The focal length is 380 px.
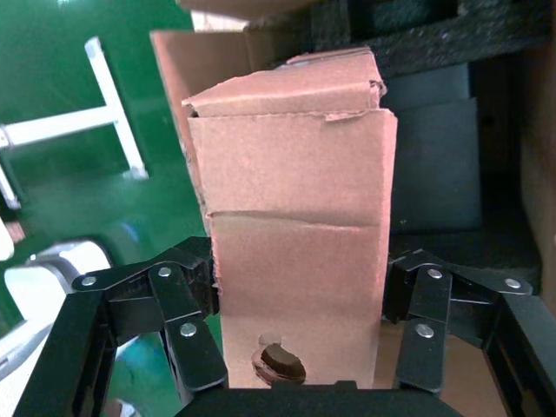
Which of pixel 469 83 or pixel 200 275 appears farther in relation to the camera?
pixel 469 83

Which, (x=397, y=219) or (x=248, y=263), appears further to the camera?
(x=397, y=219)

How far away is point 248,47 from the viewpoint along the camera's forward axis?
0.422 meters

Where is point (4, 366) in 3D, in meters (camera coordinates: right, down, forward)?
(-1.031, 0.595, 1.391)

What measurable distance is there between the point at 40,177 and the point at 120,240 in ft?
1.713

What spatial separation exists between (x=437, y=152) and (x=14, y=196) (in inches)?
84.62

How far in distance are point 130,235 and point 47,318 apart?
492 mm

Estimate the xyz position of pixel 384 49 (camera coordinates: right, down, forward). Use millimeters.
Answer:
(110, -165, 394)

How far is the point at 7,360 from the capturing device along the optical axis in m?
1.408

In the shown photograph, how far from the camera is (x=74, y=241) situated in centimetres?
184.0

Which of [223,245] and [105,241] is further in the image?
[105,241]

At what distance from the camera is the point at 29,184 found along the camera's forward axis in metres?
1.866

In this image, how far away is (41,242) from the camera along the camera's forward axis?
198.8 cm

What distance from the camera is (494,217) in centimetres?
49.6

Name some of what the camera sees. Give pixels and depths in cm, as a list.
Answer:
- black foam (464, 35): 36.0 cm

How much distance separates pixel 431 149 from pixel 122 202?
4.868 feet

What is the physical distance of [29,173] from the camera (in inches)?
72.16

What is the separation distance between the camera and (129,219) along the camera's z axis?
168.4 cm
